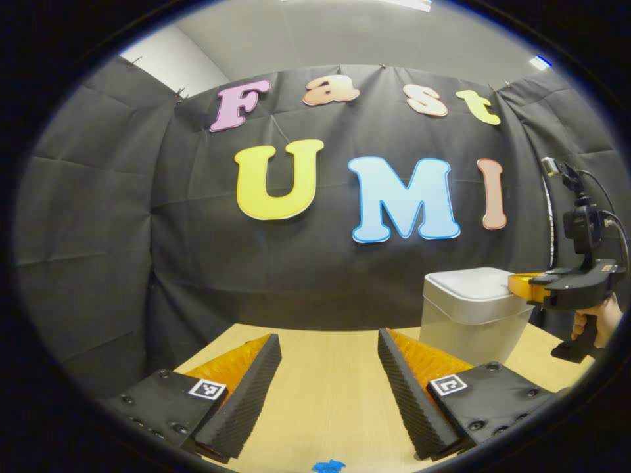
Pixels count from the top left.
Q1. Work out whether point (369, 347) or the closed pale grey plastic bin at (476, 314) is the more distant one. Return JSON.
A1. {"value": "point (369, 347)"}

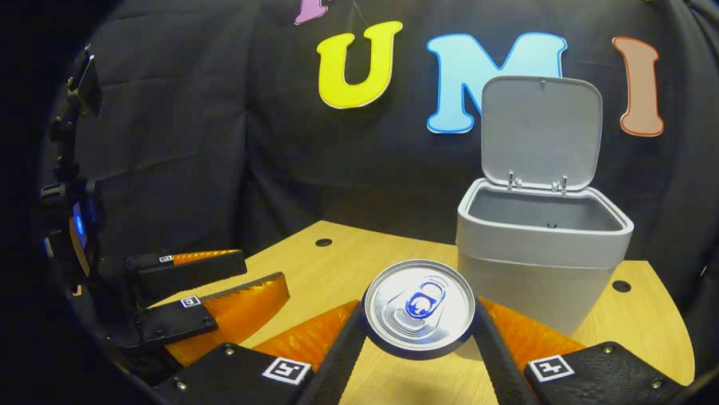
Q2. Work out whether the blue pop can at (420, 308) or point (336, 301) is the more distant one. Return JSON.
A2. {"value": "point (336, 301)"}

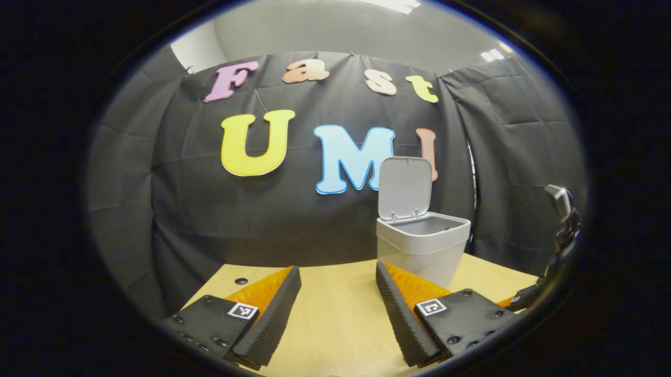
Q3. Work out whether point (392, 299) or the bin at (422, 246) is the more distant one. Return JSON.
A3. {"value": "bin at (422, 246)"}

